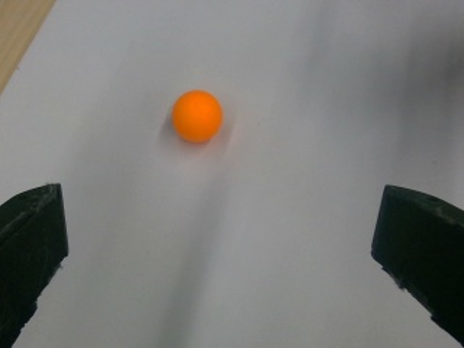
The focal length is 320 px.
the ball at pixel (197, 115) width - 4.0 cm
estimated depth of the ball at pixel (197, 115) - 23.5 cm
